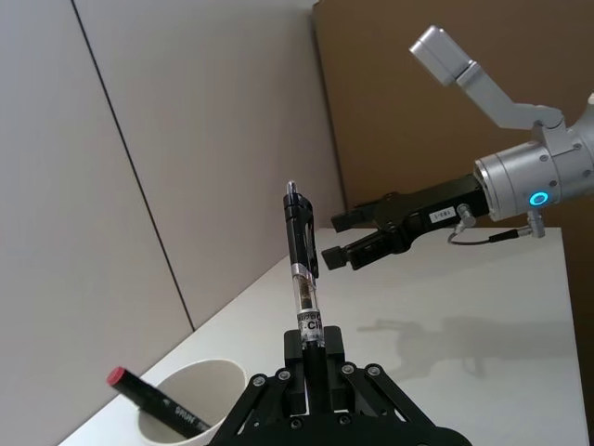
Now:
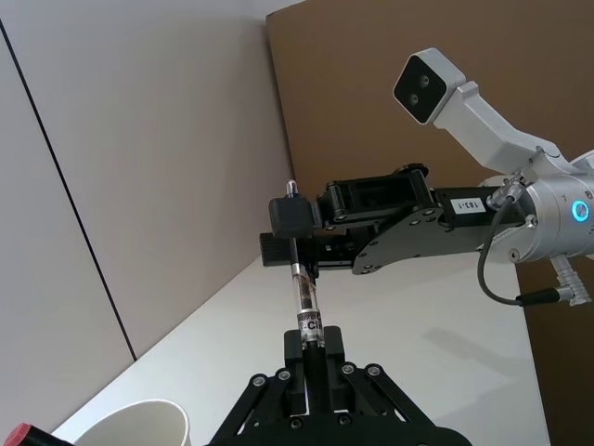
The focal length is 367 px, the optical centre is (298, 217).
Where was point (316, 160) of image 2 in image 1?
[360, 147]
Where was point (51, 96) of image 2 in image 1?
[124, 94]
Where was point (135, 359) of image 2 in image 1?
[193, 329]
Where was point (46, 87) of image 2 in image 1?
[120, 87]
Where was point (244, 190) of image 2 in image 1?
[291, 178]
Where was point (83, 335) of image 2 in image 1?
[151, 306]
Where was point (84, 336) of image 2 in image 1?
[152, 307]
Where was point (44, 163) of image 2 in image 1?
[118, 153]
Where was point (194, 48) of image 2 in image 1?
[245, 43]
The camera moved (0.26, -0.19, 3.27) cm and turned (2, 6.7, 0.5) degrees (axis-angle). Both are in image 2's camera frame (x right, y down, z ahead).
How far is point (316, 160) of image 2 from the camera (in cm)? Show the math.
Same point in image 1: (360, 147)
Lens distortion: small
Corrected for the turn = (360, 147) rotated by (-2, -6.7, -0.5) degrees = (316, 161)
Shift in y = 161 - 160 = 1 px, too small to triangulate
Estimated depth ≈ 90.0 cm
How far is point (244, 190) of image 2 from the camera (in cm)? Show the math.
Same point in image 1: (291, 178)
Lens distortion: small
Corrected for the turn = (291, 178) rotated by (-2, -6.7, -0.5) degrees = (248, 191)
Shift in x = 248 - 244 = 4 px, too small to triangulate
Estimated depth ≈ 79.6 cm
